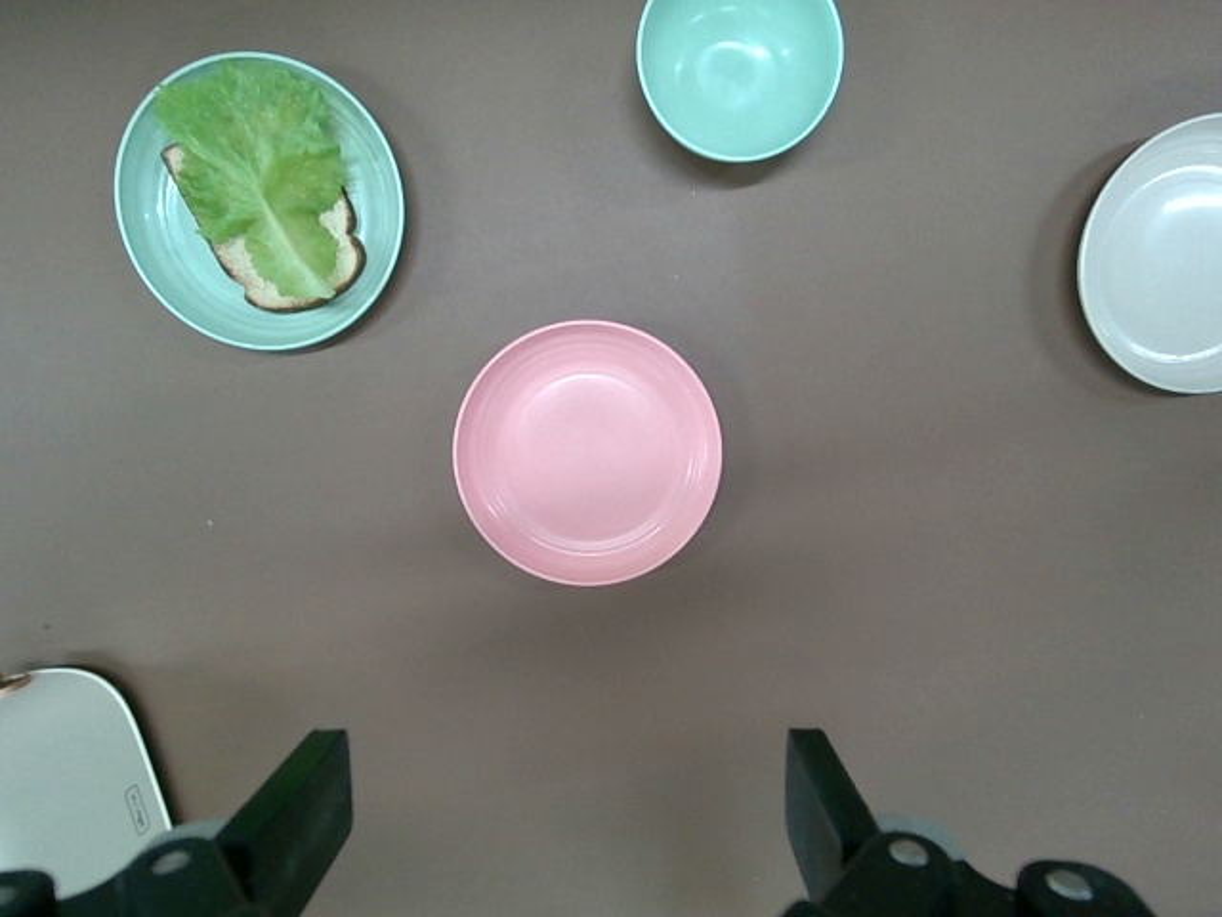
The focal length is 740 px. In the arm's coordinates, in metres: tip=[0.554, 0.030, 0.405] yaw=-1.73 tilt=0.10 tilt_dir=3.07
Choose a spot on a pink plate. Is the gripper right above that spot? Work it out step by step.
Pink plate: pixel (587, 434)
Spot straight below the gripper: (598, 447)
Gap right in the picture ≈ -0.009 m
Gap up in the picture ≈ 0.010 m
Picture right, in the arm's axes = (cos(yaw), sin(yaw)) = (cos(-1.73), sin(-1.73)) = (-0.159, -0.987)
Picture up, in the arm's axes = (-sin(yaw), cos(yaw)) = (0.987, -0.159)
Move = gap right · picture right + gap up · picture up = -0.009 · (-0.159, -0.987) + 0.010 · (0.987, -0.159) = (0.011, 0.007) m
New position = tip + move = (0.554, 0.030) + (0.011, 0.007) = (0.565, 0.037) m
Length of the move = √(0.011² + 0.007²) = 0.013 m
Lined up (within 0.02 m)? 0.013 < 0.02, so yes
